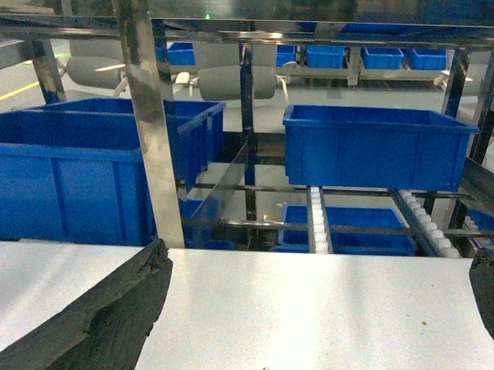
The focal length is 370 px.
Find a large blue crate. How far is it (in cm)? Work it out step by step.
Pixel: (320, 156)
Edge pixels: (286, 144), (466, 151)
Span in the image = √((466 − 286)² + (151 − 144)²) = 180 px
True span ≈ 44.2 cm
Depth = focal length × true span ÷ span in the image = 370 × 44.2 ÷ 180 = 90.9 cm
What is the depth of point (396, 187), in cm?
94.0
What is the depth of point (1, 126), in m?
0.850
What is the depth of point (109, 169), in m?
0.559
